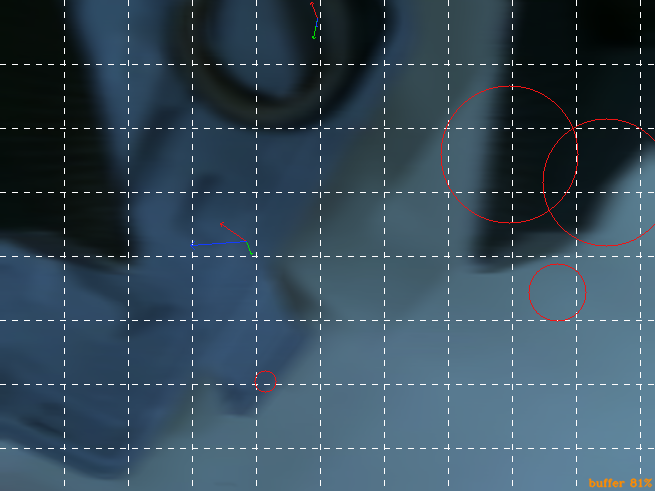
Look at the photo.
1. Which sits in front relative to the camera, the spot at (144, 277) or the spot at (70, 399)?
the spot at (144, 277)
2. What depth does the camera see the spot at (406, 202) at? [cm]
about 17.9 cm
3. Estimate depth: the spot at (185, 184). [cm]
about 18.2 cm
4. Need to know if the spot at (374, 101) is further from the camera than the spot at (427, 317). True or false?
false
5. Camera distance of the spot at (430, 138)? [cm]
about 16.8 cm
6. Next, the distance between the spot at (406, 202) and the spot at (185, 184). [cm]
about 5.9 cm
